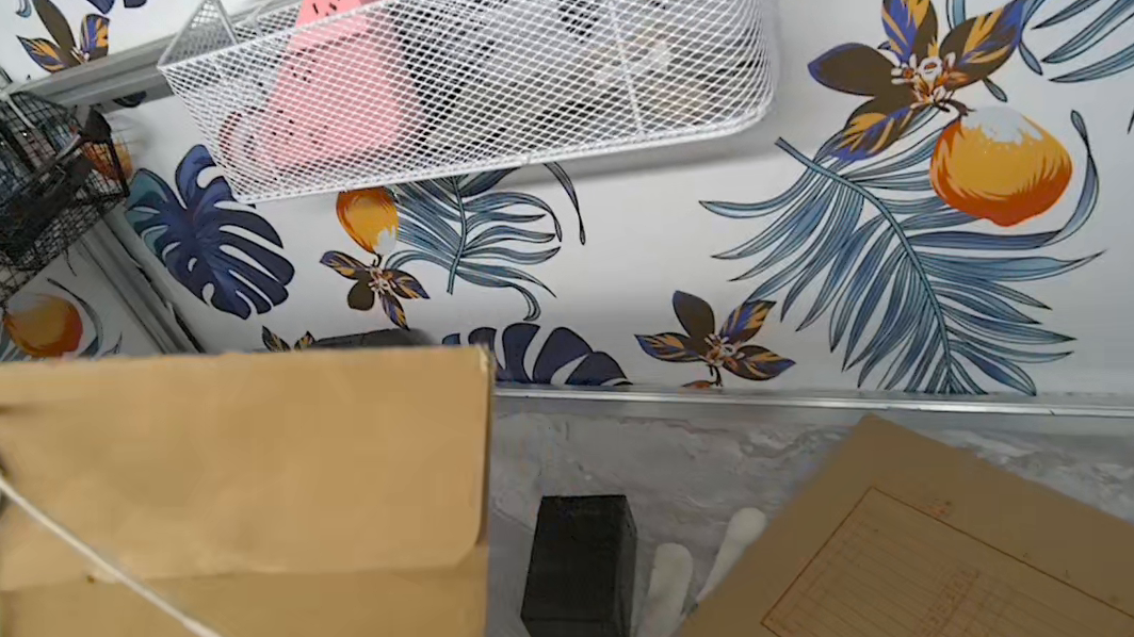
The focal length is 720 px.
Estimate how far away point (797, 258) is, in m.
0.574
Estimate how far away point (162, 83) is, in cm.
68.4
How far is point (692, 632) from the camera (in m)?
0.503
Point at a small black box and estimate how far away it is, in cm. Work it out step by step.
Location: (584, 540)
Edges: (528, 569), (634, 577)
Size in the image = √((634 - 528)² + (577 - 569)²) = 106 px
Actual size ≈ 7.8 cm
Depth = focal length × actual size / size in the image = 720 × 7.8 / 106 = 53.0 cm
